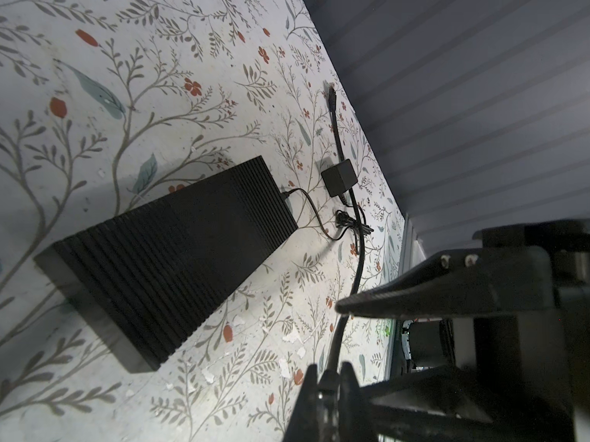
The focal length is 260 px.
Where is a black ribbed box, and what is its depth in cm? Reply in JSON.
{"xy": [147, 271], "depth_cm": 12.5}
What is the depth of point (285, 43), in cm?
34.5
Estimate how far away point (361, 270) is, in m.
0.342
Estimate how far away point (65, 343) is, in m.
0.115
